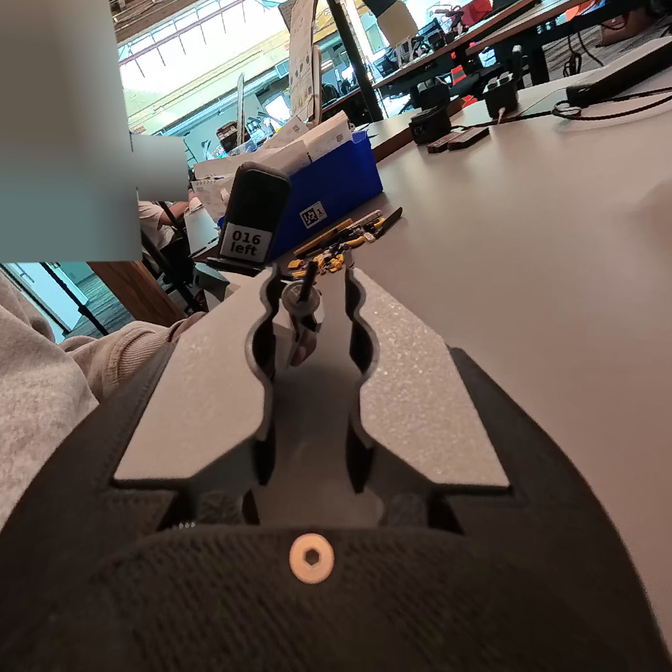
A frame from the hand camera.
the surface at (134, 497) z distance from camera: 0.062 meters.
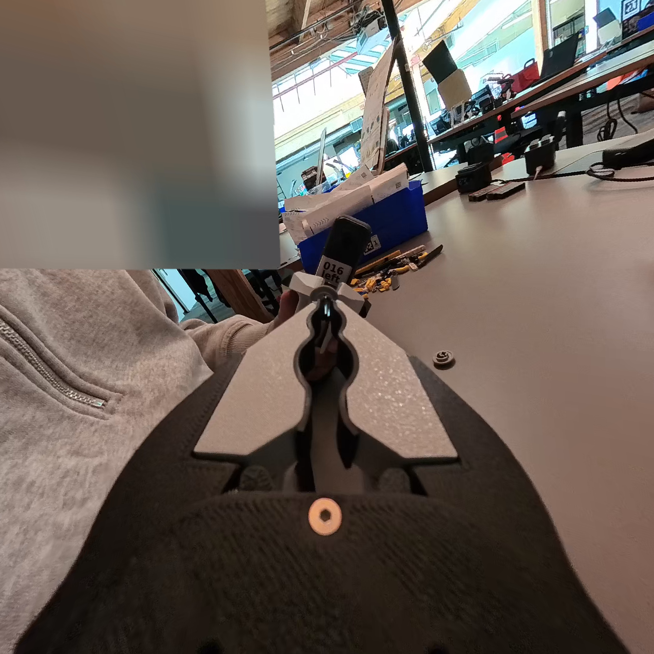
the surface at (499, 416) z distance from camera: 0.189 meters.
